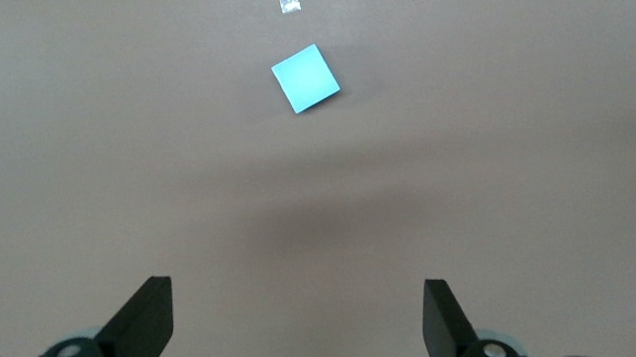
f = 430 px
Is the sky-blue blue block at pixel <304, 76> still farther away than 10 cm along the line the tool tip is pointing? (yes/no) Yes
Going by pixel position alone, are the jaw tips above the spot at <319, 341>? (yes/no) Yes.
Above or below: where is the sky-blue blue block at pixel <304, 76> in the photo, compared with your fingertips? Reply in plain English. In the photo, the sky-blue blue block at pixel <304, 76> is above the fingertips.
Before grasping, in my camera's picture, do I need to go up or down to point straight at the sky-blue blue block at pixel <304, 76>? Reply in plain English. The gripper should go up.
